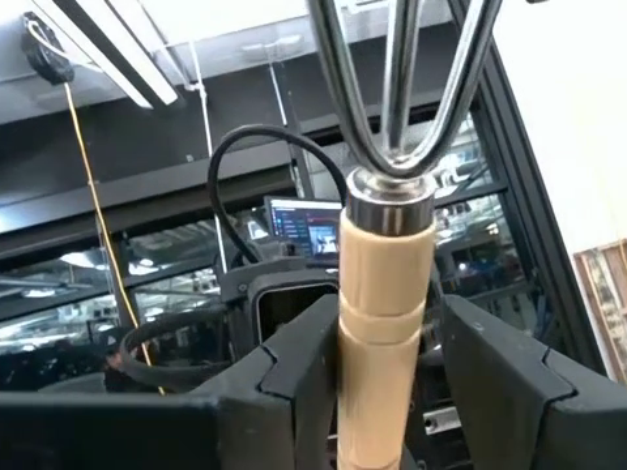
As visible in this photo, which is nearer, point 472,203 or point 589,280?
point 589,280

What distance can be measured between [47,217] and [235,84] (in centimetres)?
163.9

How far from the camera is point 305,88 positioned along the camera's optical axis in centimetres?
315.0

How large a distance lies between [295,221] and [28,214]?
2.715 metres

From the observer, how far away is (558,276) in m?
0.522

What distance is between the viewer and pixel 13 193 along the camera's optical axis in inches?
125.24

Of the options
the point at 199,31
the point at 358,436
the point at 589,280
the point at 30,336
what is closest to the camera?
the point at 358,436

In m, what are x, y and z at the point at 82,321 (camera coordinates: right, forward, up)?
(-1.751, 3.365, -0.665)

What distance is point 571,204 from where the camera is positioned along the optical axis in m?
3.011

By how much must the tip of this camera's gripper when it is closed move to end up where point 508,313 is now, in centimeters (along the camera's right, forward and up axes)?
(159.3, 323.9, -63.3)

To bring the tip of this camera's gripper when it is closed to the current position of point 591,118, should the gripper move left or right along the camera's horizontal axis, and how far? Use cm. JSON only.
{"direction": "right", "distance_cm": 208.1}

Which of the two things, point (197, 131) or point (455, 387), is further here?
point (197, 131)

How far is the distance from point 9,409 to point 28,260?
391.7cm

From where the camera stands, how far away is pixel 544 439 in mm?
57

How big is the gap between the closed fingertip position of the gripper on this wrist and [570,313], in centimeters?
51.7

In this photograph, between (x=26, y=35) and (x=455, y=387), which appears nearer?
(x=455, y=387)

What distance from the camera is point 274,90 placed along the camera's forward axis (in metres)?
3.169

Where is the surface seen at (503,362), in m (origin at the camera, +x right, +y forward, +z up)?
(0.032, 0.068, -0.021)

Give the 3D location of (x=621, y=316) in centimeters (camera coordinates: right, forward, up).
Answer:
(231.5, 296.2, -61.5)

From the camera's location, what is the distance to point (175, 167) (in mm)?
3123

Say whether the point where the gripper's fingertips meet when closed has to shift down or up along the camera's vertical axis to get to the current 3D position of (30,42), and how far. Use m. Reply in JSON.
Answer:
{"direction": "up", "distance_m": 1.084}

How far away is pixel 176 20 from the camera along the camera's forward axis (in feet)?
8.583

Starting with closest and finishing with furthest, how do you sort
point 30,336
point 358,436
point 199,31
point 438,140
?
point 438,140 < point 358,436 < point 199,31 < point 30,336

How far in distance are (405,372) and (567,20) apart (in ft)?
12.778

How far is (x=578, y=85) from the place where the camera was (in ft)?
9.919

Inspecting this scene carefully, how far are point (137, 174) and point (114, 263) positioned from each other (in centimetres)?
68.4

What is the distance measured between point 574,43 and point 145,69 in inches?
118.98
